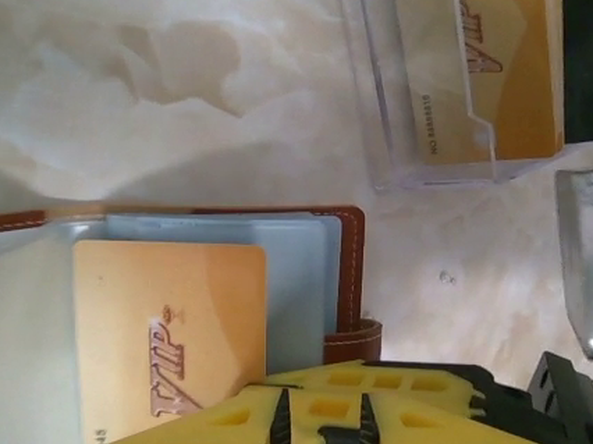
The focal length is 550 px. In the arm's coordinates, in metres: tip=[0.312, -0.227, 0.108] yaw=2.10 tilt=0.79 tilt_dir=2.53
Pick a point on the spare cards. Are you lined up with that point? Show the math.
Spare cards: pixel (478, 34)
Going straight down, the gripper lands at: (138, 310)
Offset right in the image: about 0.126 m
Offset up in the image: about 0.084 m
Image right, in the arm's axes = (cos(yaw), sin(yaw)) = (cos(2.10), sin(2.10)) = (-0.505, 0.863)
Image up, in the arm's axes = (-sin(yaw), cos(yaw)) = (-0.863, -0.505)
Move = offset right * image right + offset up * image up = 0.126 * (-0.505, 0.863) + 0.084 * (-0.863, -0.505) = (-0.136, 0.066) m
Goal = tip + move = (0.312, -0.227) + (-0.136, 0.066) = (0.176, -0.161) m
Length of the move = sqrt((-0.136)^2 + 0.066^2) = 0.151 m
Lined up (within 0.02 m)? 0.151 >= 0.02, so no
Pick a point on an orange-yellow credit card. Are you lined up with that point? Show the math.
Orange-yellow credit card: pixel (171, 324)
Going straight down, the gripper lands at: (138, 310)
Offset right in the image: about 0.006 m
Offset up in the image: about -0.005 m
Image right, in the arm's axes = (cos(yaw), sin(yaw)) = (cos(2.10), sin(2.10)) = (-0.505, 0.863)
Image up, in the arm's axes = (-sin(yaw), cos(yaw)) = (-0.863, -0.505)
Move = offset right * image right + offset up * image up = 0.006 * (-0.505, 0.863) + (-0.005) * (-0.863, -0.505) = (0.001, 0.008) m
Goal = tip + move = (0.312, -0.227) + (0.001, 0.008) = (0.313, -0.219) m
Length of the move = sqrt(0.001^2 + 0.008^2) = 0.008 m
Lined up (within 0.02 m)? 0.008 < 0.02, so yes
